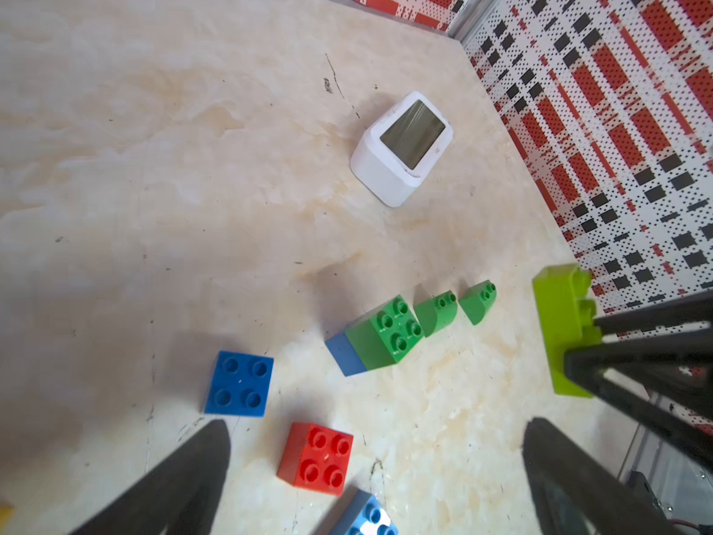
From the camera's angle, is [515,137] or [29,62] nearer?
[29,62]

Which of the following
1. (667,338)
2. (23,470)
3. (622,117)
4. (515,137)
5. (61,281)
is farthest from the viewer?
(515,137)

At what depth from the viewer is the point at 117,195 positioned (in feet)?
0.726

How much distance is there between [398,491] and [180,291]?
0.216 m

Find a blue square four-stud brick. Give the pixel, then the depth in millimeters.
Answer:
[241,383], 180 millimeters

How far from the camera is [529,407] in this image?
1.104ft

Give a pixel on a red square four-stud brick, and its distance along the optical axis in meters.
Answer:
(316, 457), 0.185 meters

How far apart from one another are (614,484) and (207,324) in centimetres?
22.3

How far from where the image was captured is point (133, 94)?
25.1cm

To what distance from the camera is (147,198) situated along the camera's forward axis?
229 millimetres

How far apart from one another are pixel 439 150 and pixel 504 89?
1.273 ft

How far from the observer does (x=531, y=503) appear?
29.2 centimetres

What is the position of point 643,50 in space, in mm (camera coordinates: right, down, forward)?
(429, -304, 422)

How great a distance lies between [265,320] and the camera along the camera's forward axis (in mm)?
238

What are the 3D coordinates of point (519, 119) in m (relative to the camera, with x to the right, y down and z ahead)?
(0.326, -0.276, 0.583)

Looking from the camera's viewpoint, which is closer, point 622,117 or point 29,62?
point 29,62

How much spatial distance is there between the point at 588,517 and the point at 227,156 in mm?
299

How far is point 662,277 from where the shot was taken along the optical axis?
46.2cm

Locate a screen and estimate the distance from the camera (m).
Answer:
(399, 148), 0.310 m

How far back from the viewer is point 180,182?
0.244 meters
